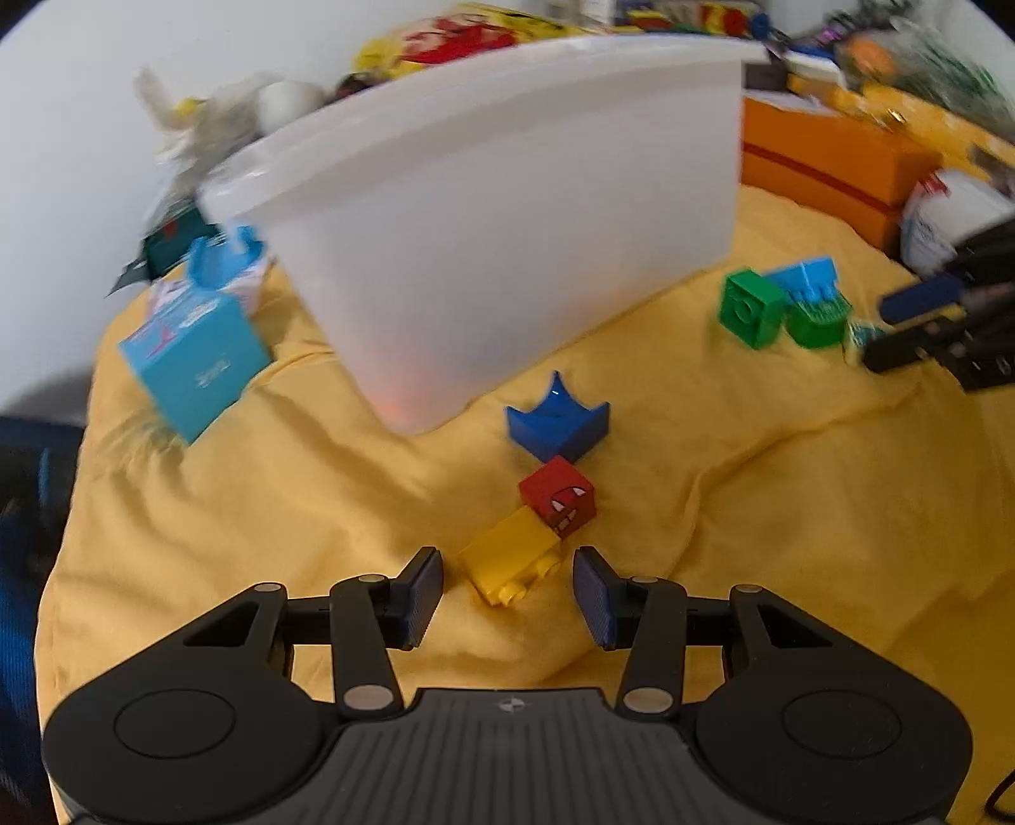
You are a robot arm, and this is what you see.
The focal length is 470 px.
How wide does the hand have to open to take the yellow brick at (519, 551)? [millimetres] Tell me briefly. For the yellow brick at (519, 551), the width is 31 millimetres.
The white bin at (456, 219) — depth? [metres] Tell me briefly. Seen from the camera, the white bin at (456, 219) lies at a depth of 0.151 metres.
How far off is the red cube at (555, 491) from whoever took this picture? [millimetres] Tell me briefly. The distance from the camera to the red cube at (555, 491) is 162 millimetres.
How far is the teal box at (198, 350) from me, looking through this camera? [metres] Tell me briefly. The camera is separated from the teal box at (198, 350) by 0.230 metres.
